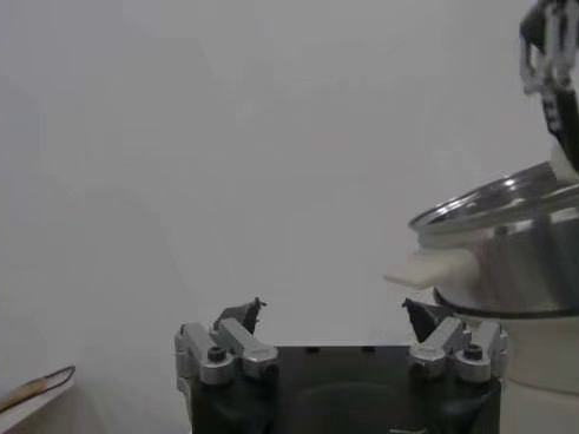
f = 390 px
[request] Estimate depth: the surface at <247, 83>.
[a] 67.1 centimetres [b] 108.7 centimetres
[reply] a
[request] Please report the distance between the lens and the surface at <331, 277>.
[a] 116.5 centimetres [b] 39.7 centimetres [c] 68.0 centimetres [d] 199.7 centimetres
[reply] c
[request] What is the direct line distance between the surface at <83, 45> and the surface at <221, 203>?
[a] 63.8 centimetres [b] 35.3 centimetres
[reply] b
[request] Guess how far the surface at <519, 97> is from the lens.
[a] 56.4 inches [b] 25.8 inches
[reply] b
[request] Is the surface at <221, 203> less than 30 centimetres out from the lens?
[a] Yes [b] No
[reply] b
